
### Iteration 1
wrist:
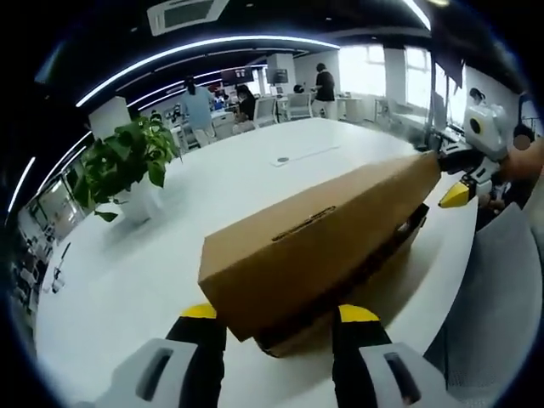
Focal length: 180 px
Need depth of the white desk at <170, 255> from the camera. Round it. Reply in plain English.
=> I'd estimate 0.3m.

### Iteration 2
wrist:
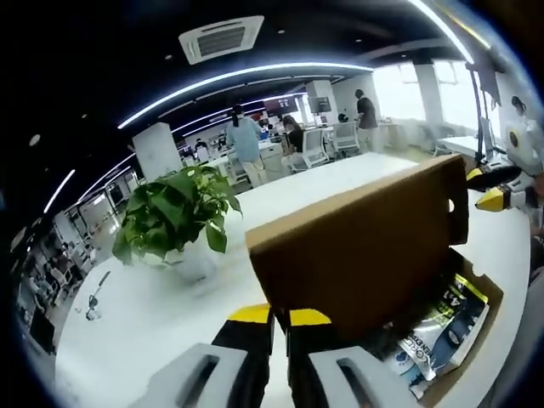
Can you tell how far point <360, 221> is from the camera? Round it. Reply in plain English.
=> Estimated at 0.1m.
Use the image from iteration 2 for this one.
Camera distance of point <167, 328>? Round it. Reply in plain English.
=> It's about 0.3m away.
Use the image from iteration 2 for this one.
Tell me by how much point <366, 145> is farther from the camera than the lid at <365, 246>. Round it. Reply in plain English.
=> It's 3.0m farther away.

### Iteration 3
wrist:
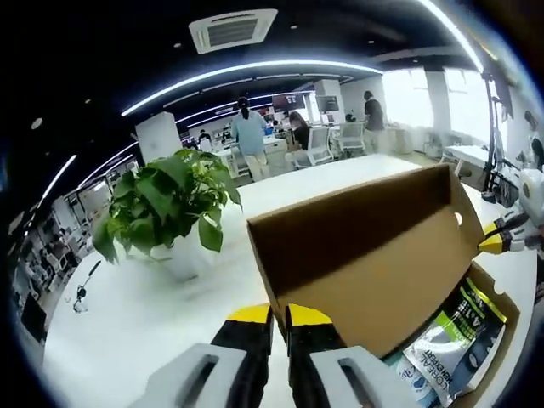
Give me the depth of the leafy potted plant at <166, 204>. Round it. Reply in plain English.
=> Somewhere near 0.2m.
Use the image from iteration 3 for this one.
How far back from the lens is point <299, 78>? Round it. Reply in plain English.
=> The depth is 4.2m.
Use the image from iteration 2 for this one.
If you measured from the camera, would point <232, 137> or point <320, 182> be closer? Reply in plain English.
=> Point <320, 182> is in front.

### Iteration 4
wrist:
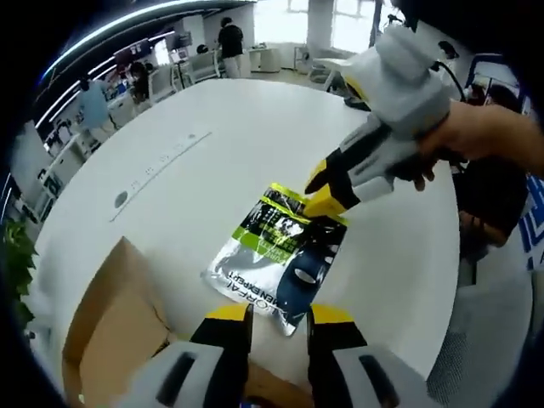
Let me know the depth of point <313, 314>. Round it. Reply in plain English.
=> It's about 0.1m away.
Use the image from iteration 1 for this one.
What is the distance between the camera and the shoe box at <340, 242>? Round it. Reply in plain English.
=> It's roughly 0.1m from the lens.
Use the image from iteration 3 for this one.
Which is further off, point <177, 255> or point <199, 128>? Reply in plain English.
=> Point <199, 128>, I'd say.
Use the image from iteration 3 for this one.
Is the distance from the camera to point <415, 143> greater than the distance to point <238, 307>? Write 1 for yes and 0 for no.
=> 1
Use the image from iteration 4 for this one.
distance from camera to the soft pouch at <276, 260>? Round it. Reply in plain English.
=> I'd say 0.2m.
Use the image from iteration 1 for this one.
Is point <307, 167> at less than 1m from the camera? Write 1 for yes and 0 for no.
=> 1
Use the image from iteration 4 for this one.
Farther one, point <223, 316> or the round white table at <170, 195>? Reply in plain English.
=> The round white table at <170, 195>, I'd say.
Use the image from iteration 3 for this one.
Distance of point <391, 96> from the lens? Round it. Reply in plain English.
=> Estimated at 3.2m.
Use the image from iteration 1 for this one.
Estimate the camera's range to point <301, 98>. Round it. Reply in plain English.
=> Close to 2.7m.
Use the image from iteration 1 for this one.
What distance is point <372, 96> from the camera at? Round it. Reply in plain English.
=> 3.3m from the camera.
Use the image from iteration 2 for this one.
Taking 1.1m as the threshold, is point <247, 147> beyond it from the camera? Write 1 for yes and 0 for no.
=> 1
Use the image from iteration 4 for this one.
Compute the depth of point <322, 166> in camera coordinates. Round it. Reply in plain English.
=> 0.2m or so.
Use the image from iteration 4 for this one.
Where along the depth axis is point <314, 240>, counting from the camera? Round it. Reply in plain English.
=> I'd estimate 0.2m.
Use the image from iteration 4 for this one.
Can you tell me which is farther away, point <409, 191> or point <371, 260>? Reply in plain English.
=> It's point <409, 191>.
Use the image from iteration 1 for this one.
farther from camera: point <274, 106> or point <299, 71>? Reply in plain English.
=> That would be point <299, 71>.
